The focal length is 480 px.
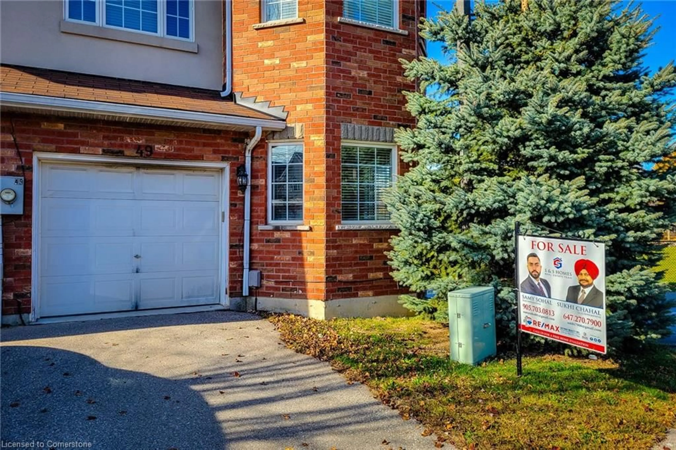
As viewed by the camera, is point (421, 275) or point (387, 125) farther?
point (387, 125)

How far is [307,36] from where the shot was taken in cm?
828

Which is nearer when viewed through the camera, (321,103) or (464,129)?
(464,129)

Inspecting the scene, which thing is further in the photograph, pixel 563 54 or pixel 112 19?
pixel 112 19

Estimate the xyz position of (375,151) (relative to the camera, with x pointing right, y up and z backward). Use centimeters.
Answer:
(68, 133, -868)

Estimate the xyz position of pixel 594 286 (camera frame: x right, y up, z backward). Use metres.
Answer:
(2.47, -0.59, -4.61)

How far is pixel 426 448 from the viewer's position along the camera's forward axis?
12.1ft

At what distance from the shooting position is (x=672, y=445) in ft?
12.7

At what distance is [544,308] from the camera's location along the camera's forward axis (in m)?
5.01

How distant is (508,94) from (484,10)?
5.30ft

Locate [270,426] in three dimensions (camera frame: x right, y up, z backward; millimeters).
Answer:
(-570, -1700, -4039)

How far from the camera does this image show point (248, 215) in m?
8.38

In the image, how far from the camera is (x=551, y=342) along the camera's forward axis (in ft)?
20.4

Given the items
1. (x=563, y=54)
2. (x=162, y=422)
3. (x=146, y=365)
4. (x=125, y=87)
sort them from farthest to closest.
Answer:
1. (x=125, y=87)
2. (x=563, y=54)
3. (x=146, y=365)
4. (x=162, y=422)

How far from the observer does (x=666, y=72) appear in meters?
6.47

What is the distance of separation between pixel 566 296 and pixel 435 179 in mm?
2781

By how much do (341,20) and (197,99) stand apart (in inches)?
112

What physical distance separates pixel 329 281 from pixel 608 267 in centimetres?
407

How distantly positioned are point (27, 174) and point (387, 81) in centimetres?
601

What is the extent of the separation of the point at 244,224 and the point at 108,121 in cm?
269

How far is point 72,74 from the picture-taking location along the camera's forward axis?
7.93 metres

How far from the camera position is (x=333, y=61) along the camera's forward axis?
821 centimetres

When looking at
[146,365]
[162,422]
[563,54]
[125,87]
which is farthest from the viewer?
[125,87]
